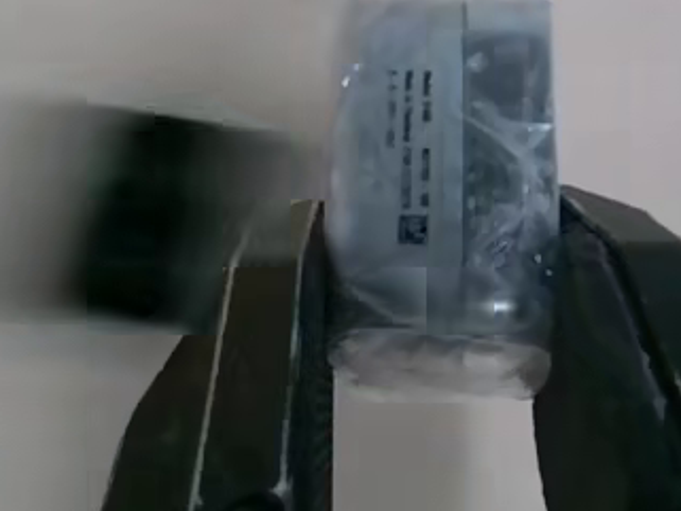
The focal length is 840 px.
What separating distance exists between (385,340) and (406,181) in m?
0.01

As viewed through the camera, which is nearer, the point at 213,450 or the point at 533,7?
the point at 213,450

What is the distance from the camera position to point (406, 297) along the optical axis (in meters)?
0.08

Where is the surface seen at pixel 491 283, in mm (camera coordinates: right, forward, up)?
(14, 78, -2)

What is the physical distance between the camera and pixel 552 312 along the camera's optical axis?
79 mm

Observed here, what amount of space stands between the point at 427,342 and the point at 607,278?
17 millimetres

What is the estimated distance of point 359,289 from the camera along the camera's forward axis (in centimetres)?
8.0

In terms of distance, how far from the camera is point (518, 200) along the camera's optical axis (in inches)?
3.12

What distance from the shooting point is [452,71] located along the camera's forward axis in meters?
0.08

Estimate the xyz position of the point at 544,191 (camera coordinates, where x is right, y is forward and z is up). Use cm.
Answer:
(2.0, 8.0, 0.6)

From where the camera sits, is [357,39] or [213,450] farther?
[357,39]

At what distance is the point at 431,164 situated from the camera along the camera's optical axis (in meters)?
0.08

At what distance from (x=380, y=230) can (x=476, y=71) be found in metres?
0.02

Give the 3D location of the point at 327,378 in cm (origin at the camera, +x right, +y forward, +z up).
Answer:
(-0.1, 7.8, -1.1)

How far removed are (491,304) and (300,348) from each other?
0.02 meters

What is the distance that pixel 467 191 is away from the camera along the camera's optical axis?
0.261ft

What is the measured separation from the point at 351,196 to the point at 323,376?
18 millimetres

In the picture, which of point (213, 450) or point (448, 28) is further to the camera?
point (448, 28)

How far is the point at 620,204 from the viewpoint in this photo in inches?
3.33

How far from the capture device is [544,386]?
84 mm
